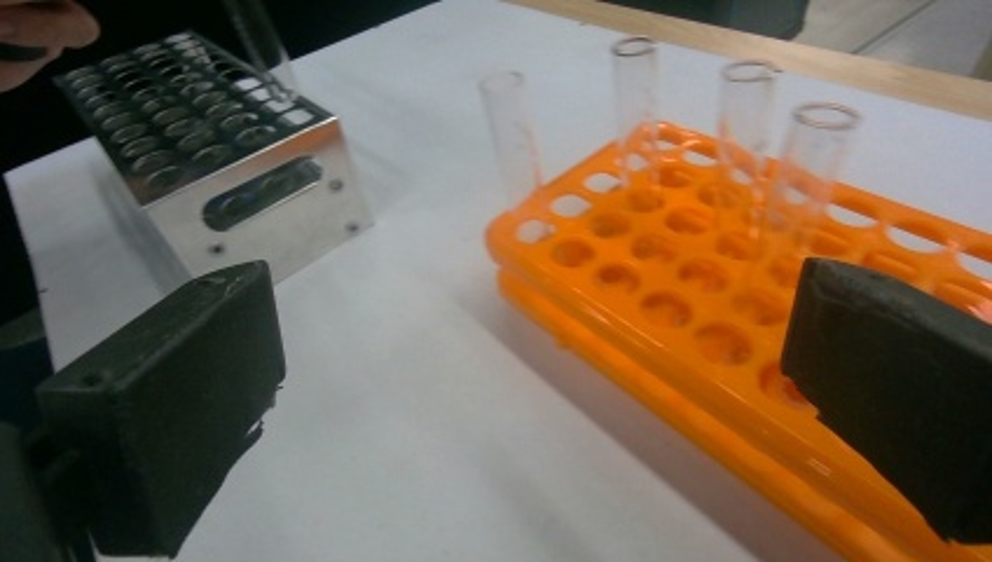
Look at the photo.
The longest visible dimension of the test tube at x=504, y=85 is 0.050 m.
The real width of the test tube at x=504, y=85 is roughly 0.014 m.
The orange rack at x=635, y=272 lies at a distance from the test tube at x=504, y=85 of about 0.084 m.
